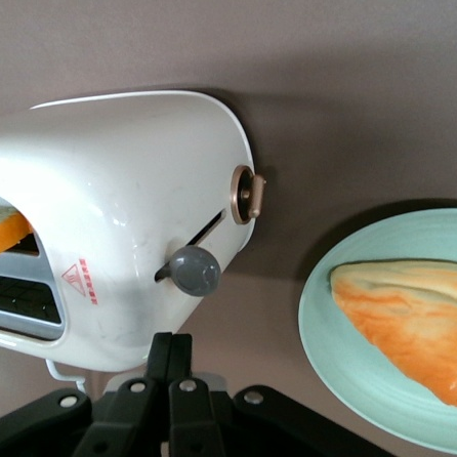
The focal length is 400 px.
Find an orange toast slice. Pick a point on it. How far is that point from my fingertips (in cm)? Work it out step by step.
Where the fingertips would meet: pixel (176, 347), depth ~ 15.5 cm
Orange toast slice: pixel (444, 319), depth ~ 23.8 cm
Ahead = object depth - fingertip depth = 23.8 - 15.5 = 8.3 cm
Right of the fingertips ~ 15.7 cm
Down from the fingertips ~ 1.2 cm
Straight-line distance = sqrt(ahead**2 + right**2 + down**2) = sqrt(8.3**2 + 15.7**2 + 1.2**2) = 17.8 cm
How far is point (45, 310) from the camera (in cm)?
22.2
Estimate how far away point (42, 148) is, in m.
0.176
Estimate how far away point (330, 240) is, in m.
0.297
